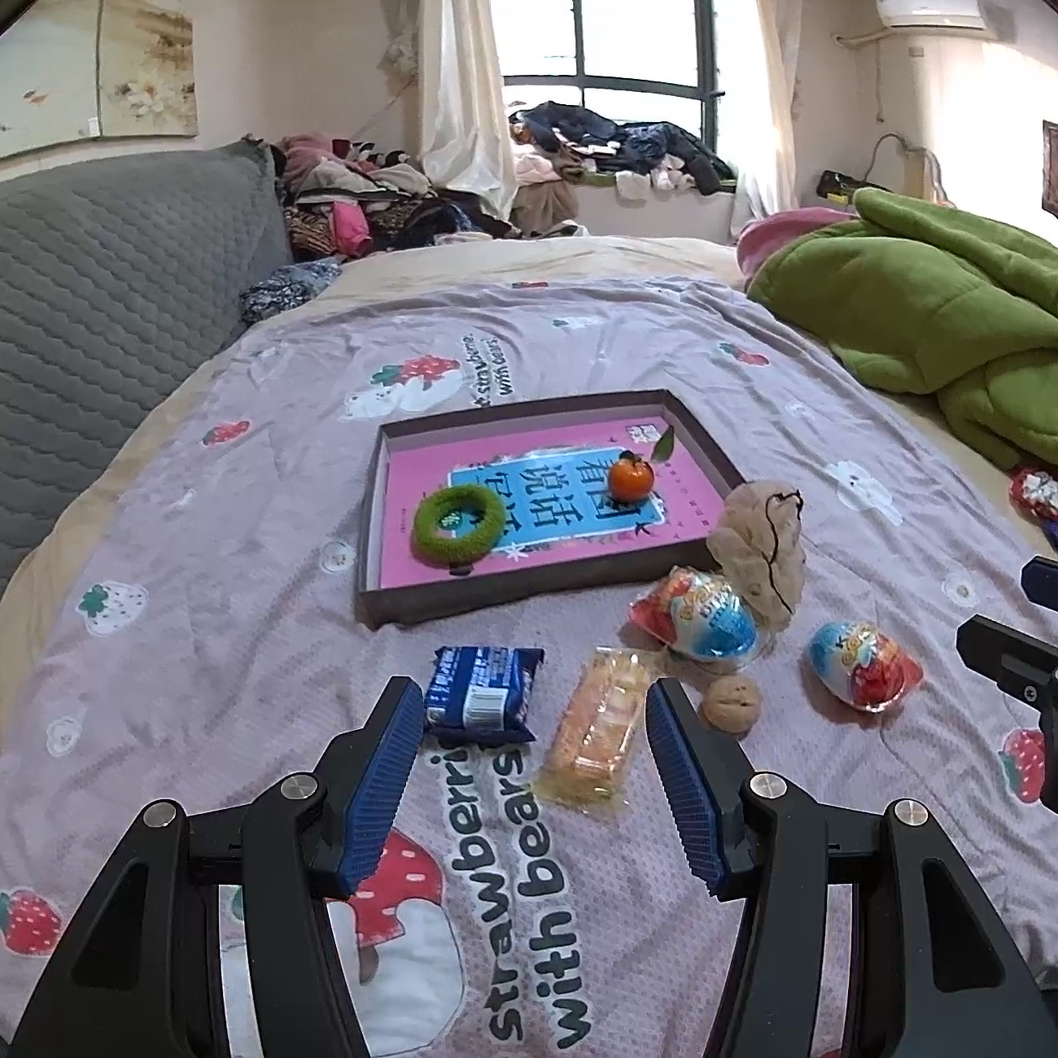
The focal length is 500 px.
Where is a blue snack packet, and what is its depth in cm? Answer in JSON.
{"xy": [476, 696], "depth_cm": 26.5}
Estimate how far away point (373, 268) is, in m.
1.268
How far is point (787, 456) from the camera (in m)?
0.456
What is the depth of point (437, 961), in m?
0.176
